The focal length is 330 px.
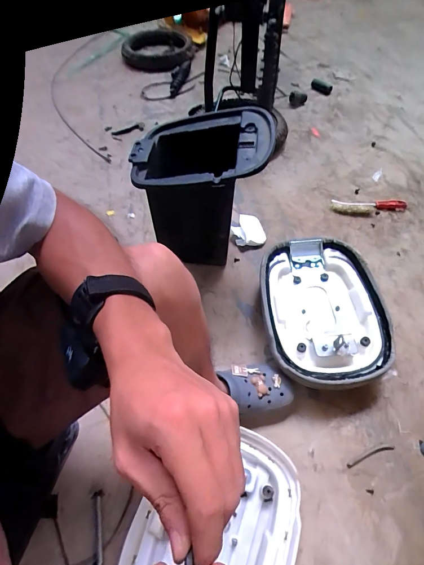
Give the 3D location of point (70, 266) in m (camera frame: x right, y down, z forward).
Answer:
(-0.129, -0.015, 0.298)

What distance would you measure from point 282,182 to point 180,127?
1.399ft

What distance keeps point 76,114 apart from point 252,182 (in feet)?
2.477

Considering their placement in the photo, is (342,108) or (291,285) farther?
(342,108)

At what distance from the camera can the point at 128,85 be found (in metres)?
1.358

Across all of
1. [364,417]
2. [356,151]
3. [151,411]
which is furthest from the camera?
[356,151]

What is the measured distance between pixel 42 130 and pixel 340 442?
53.80 inches

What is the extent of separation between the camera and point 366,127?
1.149 meters

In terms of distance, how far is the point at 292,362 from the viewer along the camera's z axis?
0.690 meters

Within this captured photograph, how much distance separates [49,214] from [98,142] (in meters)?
0.983

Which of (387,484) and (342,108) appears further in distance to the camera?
(342,108)

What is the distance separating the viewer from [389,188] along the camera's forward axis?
41.87 inches

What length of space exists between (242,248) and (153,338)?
2.309 ft

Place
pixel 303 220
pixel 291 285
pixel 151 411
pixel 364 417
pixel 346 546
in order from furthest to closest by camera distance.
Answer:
1. pixel 303 220
2. pixel 291 285
3. pixel 364 417
4. pixel 346 546
5. pixel 151 411

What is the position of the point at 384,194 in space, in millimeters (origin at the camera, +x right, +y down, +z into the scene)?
(550, -280, 1049)

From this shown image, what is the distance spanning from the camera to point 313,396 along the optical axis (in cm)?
73.1

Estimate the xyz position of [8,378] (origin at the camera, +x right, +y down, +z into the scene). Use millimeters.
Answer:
(-241, 114, 390)

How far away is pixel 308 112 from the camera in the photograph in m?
1.146

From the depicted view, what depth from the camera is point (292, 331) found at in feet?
2.403

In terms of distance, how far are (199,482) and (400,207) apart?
3.527 ft

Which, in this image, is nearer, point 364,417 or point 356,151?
point 364,417

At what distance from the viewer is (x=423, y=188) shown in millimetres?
1056

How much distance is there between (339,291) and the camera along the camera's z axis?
788mm
